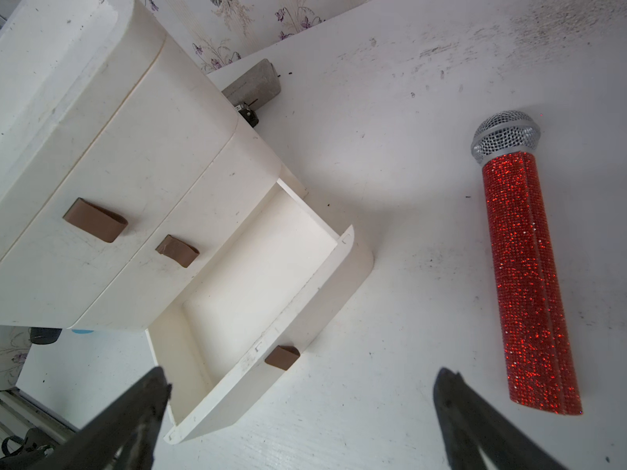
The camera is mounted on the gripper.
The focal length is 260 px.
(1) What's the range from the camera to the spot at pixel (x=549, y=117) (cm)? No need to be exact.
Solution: 28 cm
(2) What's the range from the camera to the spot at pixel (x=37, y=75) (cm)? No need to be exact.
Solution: 25 cm
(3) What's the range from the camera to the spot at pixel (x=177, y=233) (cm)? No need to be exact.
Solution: 25 cm
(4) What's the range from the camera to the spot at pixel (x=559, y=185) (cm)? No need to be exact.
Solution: 26 cm
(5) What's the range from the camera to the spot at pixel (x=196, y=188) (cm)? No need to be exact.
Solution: 24 cm
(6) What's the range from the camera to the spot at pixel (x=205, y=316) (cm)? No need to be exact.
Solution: 36 cm
